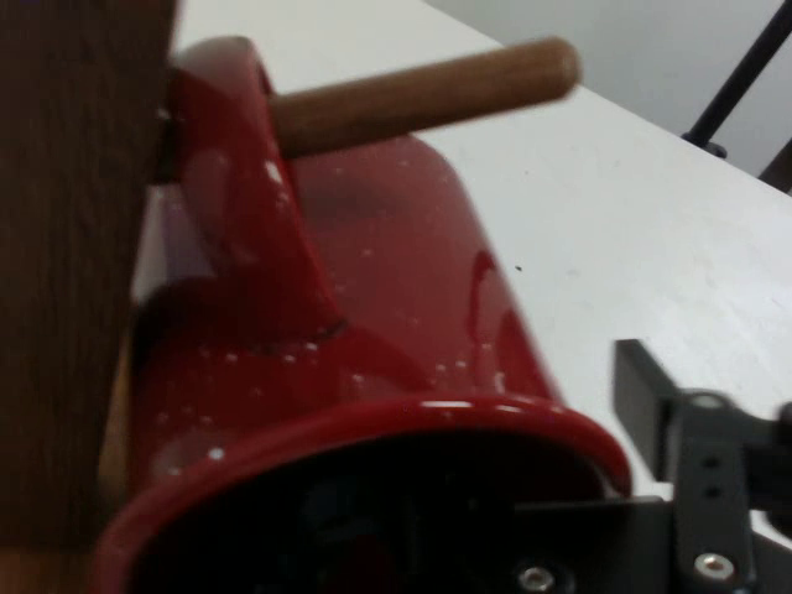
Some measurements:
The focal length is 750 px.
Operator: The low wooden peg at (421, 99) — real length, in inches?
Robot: Somewhere around 1.8 in.
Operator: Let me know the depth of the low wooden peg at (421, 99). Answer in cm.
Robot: Maybe 11.0 cm.
